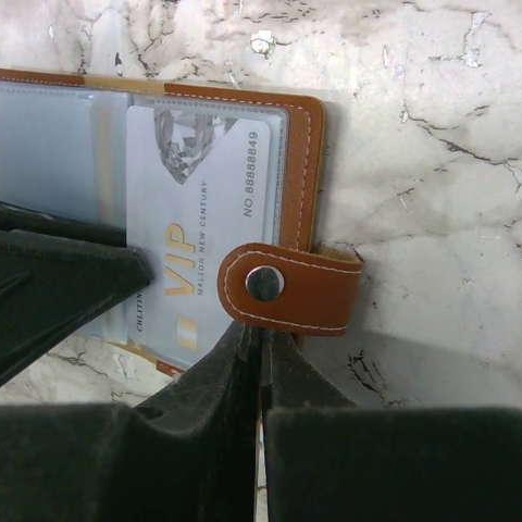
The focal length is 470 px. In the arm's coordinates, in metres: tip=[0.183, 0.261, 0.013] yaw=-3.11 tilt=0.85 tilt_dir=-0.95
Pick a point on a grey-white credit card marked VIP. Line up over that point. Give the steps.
Grey-white credit card marked VIP: at (203, 147)
Where the gripper would land: (273, 318)
Error right in the picture ≈ -0.016 m
Error up in the picture ≈ 0.055 m
Picture right, in the arm's axes = (cos(yaw), sin(yaw)) = (cos(-3.11), sin(-3.11)) = (-1.000, -0.032)
Picture up, in the arm's axes = (-sin(yaw), cos(yaw)) = (0.032, -1.000)
Move = error right × picture right + error up × picture up = -0.016 × (-1.000, -0.032) + 0.055 × (0.032, -1.000) = (0.018, -0.054) m
New position = tip + move = (0.183, 0.261) + (0.018, -0.054) = (0.201, 0.207) m
Length of the move = √(0.018² + (-0.054)²) = 0.057 m
Lined up already (within 0.02 m)? 0.057 ≥ 0.02, so no
